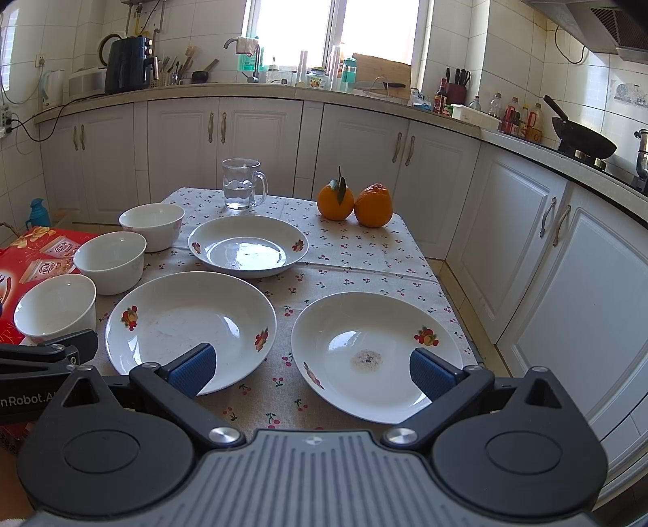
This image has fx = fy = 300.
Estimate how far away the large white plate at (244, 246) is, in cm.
45.9
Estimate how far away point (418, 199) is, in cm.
137.5
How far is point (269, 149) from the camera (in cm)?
126.4
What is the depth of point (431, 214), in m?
1.414
